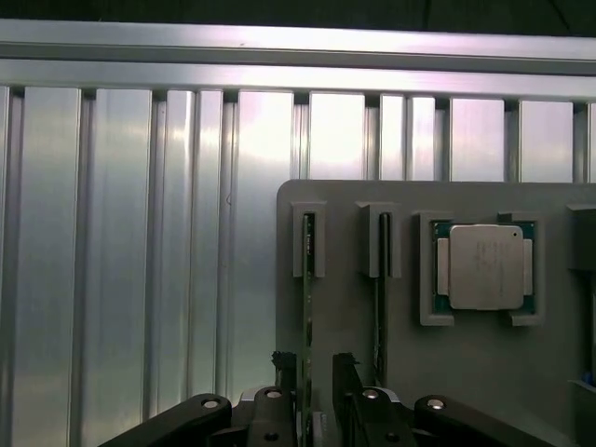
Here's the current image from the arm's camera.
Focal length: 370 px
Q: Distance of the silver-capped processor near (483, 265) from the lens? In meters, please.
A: About 0.183 meters.
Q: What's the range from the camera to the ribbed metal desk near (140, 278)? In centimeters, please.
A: Somewhere near 20.2 centimeters.
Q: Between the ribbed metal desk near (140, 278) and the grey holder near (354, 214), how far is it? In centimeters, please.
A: Close to 12.3 centimeters.
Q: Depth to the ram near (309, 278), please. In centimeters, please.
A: The depth is 18.0 centimeters.
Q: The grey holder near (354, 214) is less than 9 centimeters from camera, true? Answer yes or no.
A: No.
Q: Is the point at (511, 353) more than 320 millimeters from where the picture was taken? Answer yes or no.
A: No.
